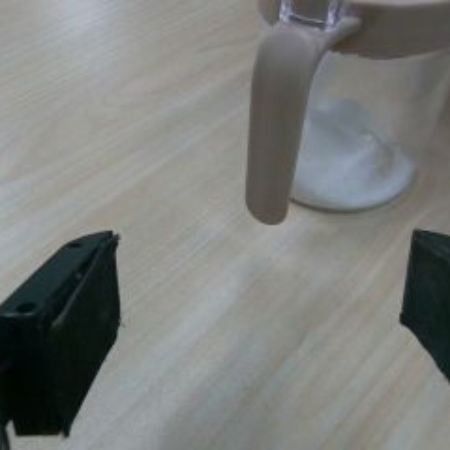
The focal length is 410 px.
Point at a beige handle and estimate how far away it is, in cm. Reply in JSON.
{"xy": [295, 44], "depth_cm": 11.1}
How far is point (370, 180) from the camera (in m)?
0.185
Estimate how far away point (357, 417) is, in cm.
13.2
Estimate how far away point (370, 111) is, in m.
0.154
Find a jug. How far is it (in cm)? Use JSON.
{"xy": [351, 117], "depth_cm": 15.5}
